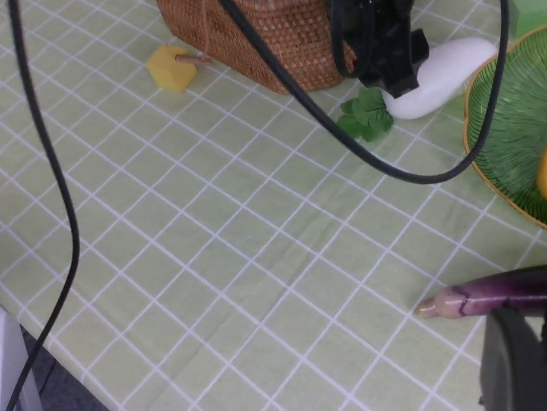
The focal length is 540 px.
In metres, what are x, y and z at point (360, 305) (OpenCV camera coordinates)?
(0.074, 0.085, 0.451)

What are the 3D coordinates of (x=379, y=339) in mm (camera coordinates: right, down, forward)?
(86, 109, 431)

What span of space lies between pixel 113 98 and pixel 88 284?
242 millimetres

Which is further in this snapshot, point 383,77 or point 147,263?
point 147,263

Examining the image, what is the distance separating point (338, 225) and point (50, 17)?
541mm

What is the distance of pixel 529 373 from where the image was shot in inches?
3.20

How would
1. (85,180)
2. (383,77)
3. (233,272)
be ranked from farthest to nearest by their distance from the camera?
1. (85,180)
2. (233,272)
3. (383,77)

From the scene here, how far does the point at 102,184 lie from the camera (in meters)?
0.592

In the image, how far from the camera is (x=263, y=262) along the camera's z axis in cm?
49.5

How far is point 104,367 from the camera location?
18.79 inches

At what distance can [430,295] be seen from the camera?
1.448ft

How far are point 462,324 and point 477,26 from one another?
0.350m

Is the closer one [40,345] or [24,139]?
[40,345]

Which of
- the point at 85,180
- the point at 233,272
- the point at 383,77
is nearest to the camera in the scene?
the point at 383,77

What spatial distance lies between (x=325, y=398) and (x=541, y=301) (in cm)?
18.1

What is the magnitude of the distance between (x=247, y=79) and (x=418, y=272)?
0.307 metres

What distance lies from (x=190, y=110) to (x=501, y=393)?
1.879ft

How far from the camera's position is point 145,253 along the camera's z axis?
1.742 ft

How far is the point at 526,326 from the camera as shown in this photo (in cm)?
9.5

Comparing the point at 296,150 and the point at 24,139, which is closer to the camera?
the point at 296,150

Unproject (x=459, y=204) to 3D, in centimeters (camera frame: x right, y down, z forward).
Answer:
(16.9, -0.1, 47.9)

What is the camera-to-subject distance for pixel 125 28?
0.728 m

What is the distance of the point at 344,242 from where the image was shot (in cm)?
48.6
